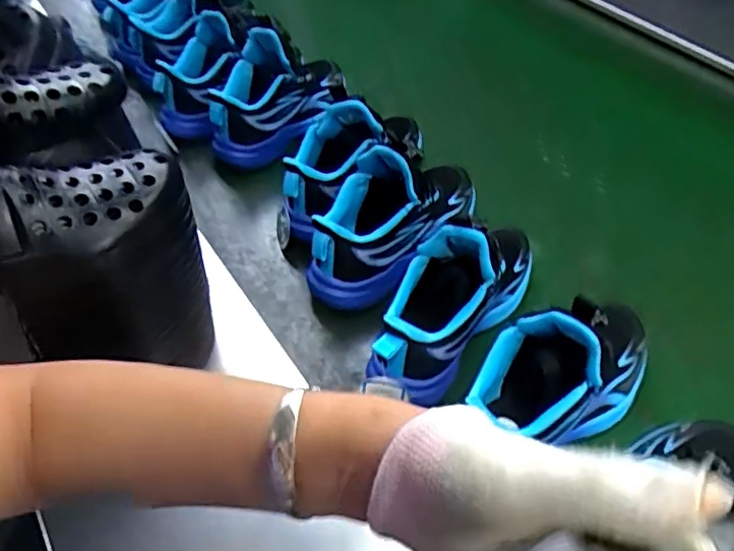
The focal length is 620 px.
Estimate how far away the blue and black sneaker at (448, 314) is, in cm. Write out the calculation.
Edges: (507, 229), (415, 404)
Real span parallel to the image plane ≈ 17.8 cm
Span in the image = √((507 - 415)² + (404 - 229)²) = 198 px
Distance from the camera = focal length × real span / span in the image = 620 × 17.8 / 198 = 55.7 cm
